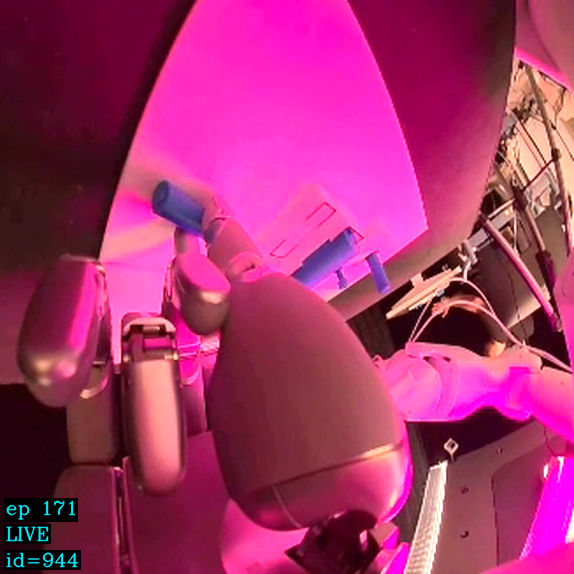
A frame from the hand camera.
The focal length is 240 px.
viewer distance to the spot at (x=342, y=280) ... 11.5 inches
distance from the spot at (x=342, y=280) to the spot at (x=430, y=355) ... 9.5 inches
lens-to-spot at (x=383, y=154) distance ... 6.4 inches
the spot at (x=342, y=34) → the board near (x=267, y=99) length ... 1.7 inches
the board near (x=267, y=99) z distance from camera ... 3.7 inches
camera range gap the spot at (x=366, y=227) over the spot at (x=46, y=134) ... 7.5 inches
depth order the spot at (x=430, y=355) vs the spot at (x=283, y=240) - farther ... the spot at (x=430, y=355)
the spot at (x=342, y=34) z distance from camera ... 3.2 inches
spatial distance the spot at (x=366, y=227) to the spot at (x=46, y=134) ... 10.2 inches
